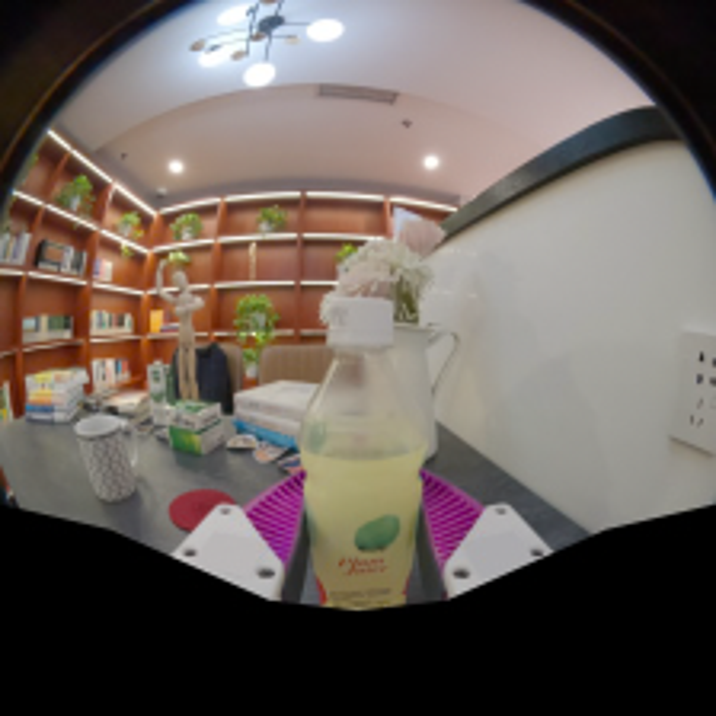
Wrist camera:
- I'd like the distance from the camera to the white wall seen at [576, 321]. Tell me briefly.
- The range from the camera to the white wall seen at [576, 321] is 22.6 cm.
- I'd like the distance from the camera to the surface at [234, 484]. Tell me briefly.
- The range from the camera to the surface at [234, 484] is 31.8 cm.
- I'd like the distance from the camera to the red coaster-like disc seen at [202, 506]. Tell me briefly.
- The range from the camera to the red coaster-like disc seen at [202, 506] is 24.9 cm.
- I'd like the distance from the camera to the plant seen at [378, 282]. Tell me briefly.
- The range from the camera to the plant seen at [378, 282] is 34.2 cm.
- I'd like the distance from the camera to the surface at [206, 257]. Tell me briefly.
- The range from the camera to the surface at [206, 257] is 230.3 cm.
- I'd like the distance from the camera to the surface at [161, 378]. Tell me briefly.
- The range from the camera to the surface at [161, 378] is 47.4 cm.
